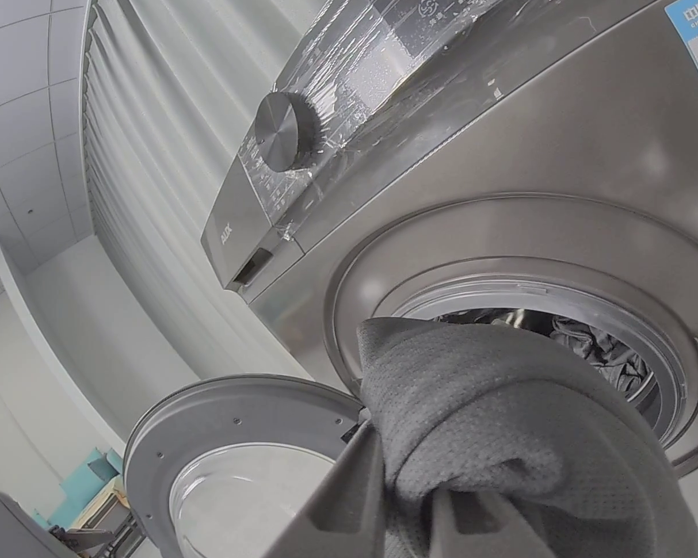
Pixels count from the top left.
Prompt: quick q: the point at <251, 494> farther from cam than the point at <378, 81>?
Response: yes

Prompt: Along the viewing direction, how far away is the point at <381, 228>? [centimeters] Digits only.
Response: 21.8

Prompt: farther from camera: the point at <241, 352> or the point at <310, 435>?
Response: point at <241, 352>

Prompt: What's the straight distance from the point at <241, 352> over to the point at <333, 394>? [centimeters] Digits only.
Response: 185.6

